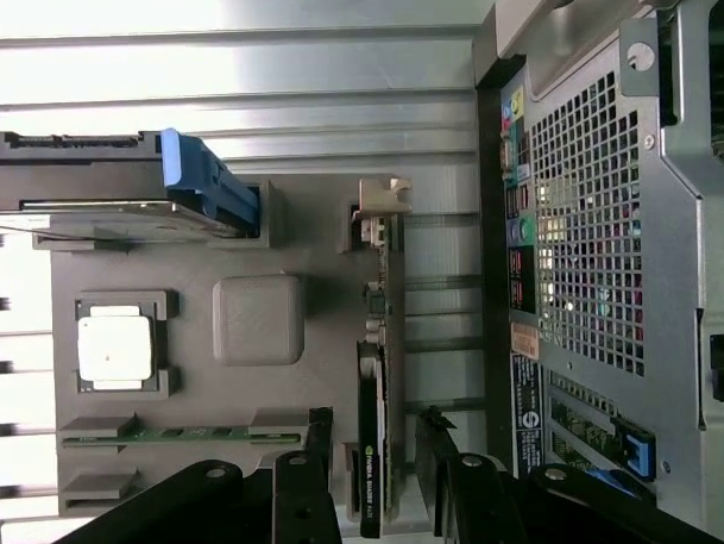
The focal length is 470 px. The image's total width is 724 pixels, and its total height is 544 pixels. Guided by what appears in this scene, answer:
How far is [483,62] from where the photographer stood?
26.9cm

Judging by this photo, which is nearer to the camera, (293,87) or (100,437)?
(100,437)

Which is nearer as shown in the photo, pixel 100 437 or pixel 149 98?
pixel 100 437

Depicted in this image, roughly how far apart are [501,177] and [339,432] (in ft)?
0.611

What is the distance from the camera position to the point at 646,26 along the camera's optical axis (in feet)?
0.481

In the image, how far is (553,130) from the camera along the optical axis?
219mm

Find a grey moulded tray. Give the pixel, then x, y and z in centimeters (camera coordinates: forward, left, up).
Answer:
[322,344], at (29.4, 2.5, -4.6)

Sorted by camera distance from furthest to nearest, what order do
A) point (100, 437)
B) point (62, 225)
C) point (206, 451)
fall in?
point (206, 451) → point (100, 437) → point (62, 225)

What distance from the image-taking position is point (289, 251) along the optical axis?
11.49 inches

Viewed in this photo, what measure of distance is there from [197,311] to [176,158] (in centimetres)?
17.5

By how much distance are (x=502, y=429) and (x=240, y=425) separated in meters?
0.163

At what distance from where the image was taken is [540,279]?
24.2cm

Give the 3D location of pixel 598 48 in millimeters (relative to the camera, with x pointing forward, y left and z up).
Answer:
(179, -90, 85)

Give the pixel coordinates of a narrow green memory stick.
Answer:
[177, 435]

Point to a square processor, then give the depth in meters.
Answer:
(117, 349), 0.270 meters

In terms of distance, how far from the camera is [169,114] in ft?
0.960

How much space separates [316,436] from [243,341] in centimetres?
4.3

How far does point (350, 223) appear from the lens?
0.256 meters

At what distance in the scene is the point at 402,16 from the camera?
0.297 m

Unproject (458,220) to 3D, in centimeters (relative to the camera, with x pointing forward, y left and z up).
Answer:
(30.1, -6.2, 3.3)

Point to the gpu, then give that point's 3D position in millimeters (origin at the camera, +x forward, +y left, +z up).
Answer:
(378, 381), at (217, -8, -51)
